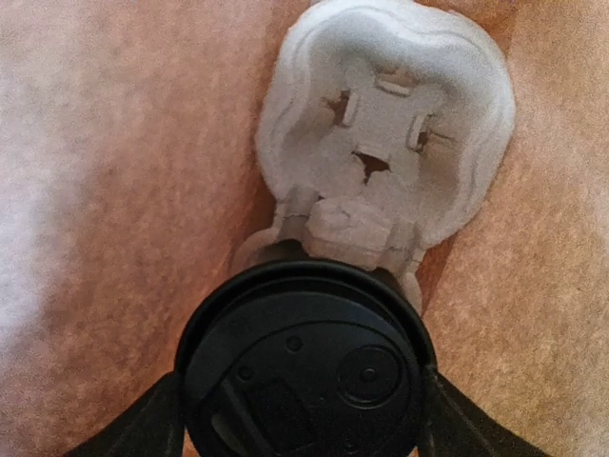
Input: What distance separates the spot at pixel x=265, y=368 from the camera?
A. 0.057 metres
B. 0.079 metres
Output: B
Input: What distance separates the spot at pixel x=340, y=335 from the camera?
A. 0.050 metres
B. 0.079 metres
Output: B
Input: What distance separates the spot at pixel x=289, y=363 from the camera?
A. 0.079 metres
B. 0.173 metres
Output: A
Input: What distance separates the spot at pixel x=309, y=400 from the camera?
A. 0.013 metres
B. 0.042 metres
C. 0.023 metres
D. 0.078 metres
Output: D
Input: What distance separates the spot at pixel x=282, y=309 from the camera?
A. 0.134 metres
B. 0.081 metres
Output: B
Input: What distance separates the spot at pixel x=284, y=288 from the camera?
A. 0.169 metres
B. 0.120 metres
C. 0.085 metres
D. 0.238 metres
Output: C
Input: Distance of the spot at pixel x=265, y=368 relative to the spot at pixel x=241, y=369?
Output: 0.006 metres.
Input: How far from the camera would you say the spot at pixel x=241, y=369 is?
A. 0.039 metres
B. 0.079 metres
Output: B
